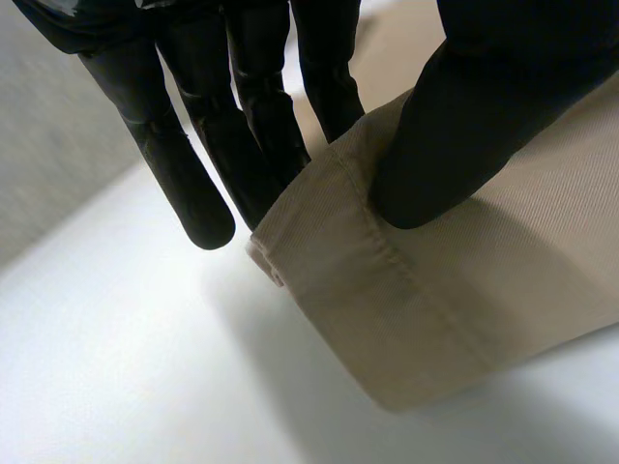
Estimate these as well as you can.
**Question:** From this vantage point, how far off is the spot at (13, 155), in m?
**Answer:** 0.538 metres.

**Question:** Find the distance between the spot at (10, 213) and the camera. In m, please.
**Answer:** 0.553 metres.

**Question:** Would you say the spot at (35, 95) lies more than 1 metre from where the camera is?
**Answer:** No.

**Question:** Tell me if the spot at (42, 69) is nearer to the camera than 0.25 metres.
**Answer:** No.

**Question:** Please estimate how far the spot at (86, 156) lies from the spot at (35, 95). In m, please.
**Answer:** 0.101 metres.

**Question:** Between the spot at (99, 116) and the spot at (10, 213), how far is it, in m?
**Answer:** 0.192 metres.

**Question:** is the spot at (86, 156) further away than 1 metre from cam
**Answer:** No.

